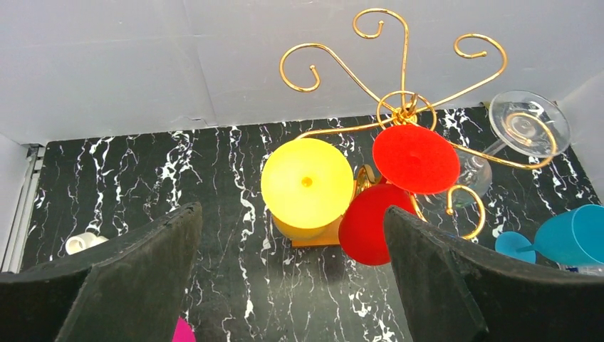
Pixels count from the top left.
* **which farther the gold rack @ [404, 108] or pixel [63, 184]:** pixel [63, 184]
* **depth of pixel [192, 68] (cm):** 49.8
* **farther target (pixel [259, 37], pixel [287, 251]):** pixel [287, 251]
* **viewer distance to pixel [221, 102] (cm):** 58.2
